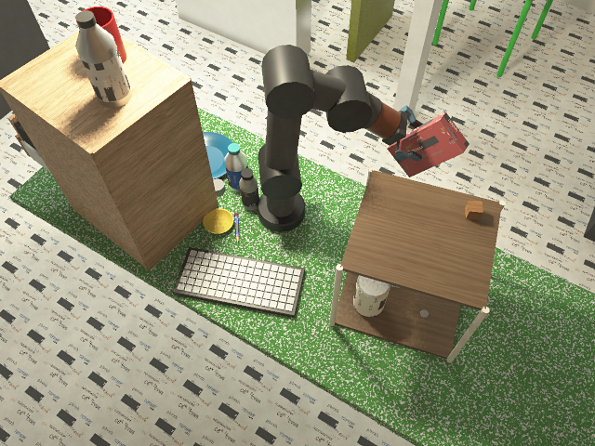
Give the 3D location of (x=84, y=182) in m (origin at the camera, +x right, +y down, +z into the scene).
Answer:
(-0.456, -0.086, 1.146)

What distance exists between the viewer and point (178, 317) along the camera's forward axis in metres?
2.002

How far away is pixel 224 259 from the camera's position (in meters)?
1.334

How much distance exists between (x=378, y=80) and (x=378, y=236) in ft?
5.935

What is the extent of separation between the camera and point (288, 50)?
3.384 ft

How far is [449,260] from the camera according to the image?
103.4 centimetres

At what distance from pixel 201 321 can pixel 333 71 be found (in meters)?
1.179

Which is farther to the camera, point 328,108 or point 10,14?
point 10,14

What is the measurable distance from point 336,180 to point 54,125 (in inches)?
29.37

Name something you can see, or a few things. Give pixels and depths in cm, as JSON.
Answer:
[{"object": "bottle", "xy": [249, 190], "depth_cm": 135.9}, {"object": "keyboard", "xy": [240, 282], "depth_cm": 130.0}]

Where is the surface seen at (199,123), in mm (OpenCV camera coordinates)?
(-214, -218, 1171)

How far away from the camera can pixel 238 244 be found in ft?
4.517

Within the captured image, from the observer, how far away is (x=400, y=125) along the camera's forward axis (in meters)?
1.186

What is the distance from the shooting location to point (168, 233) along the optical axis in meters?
1.315

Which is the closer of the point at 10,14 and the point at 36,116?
the point at 36,116

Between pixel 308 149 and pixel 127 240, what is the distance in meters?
1.330

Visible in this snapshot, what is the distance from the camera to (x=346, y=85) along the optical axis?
3.629 ft

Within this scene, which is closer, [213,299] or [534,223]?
[213,299]
